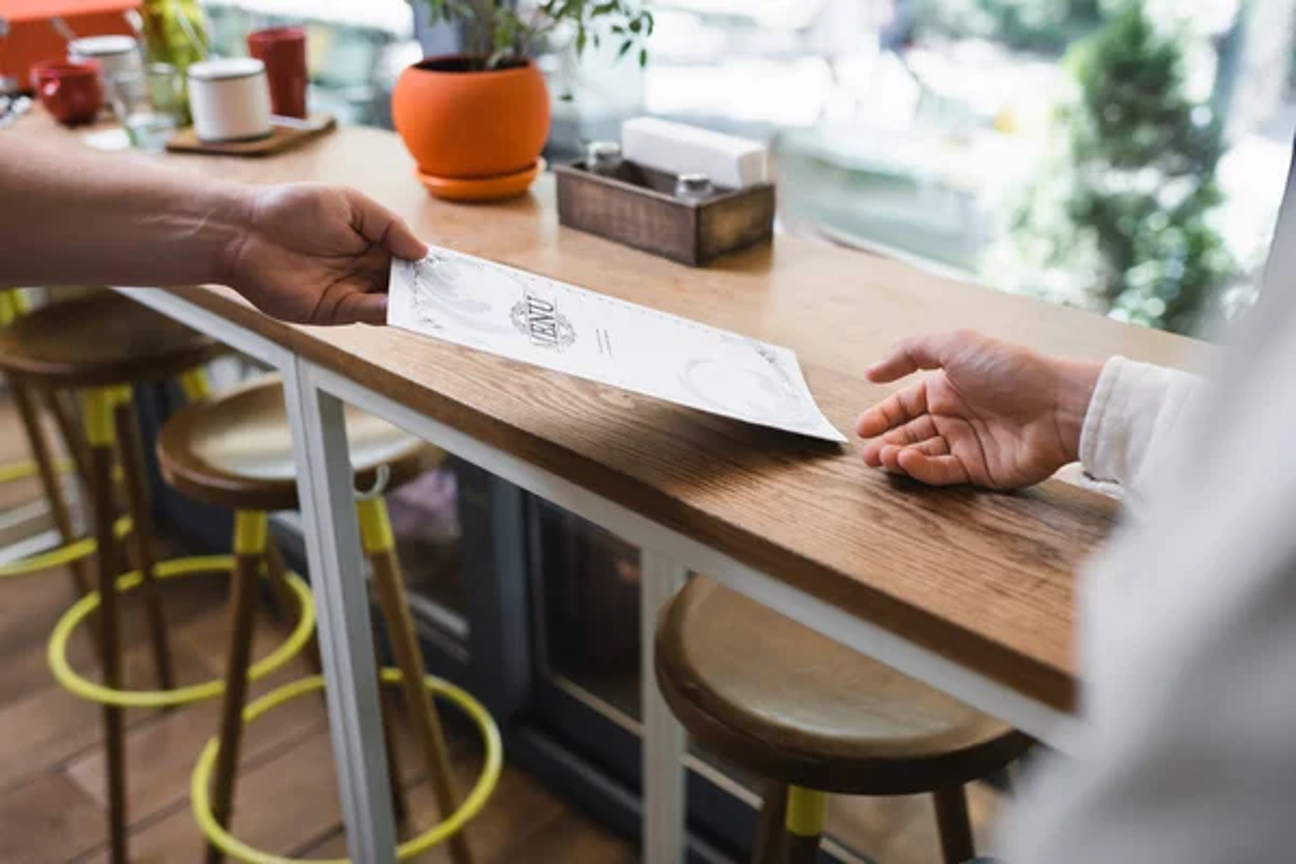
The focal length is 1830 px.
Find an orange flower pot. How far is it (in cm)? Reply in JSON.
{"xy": [471, 122], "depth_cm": 201.9}
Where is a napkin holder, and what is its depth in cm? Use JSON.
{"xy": [662, 212], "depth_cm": 189.5}
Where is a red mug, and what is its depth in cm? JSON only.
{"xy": [284, 68], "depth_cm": 235.2}
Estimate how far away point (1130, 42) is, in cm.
244.7
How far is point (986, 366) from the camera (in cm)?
148.2
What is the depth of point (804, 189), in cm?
241.2
